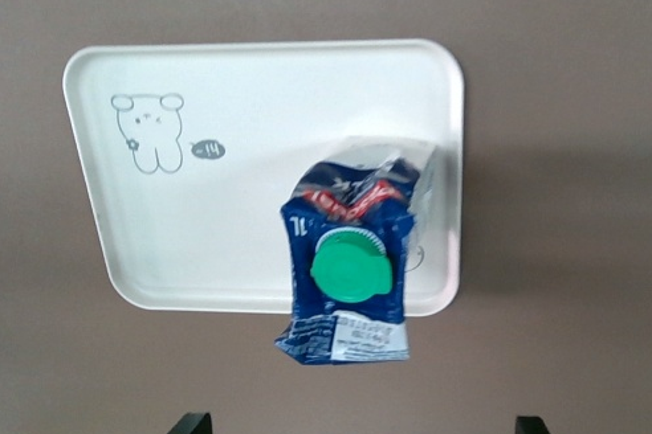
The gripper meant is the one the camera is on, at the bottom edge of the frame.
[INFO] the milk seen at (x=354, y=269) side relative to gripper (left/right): left
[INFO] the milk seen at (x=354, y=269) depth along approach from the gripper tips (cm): 9.9
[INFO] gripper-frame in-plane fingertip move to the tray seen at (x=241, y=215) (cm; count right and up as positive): -12.3, 5.2
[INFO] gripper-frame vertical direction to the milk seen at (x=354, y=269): up
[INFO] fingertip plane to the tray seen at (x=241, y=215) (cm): 27.8
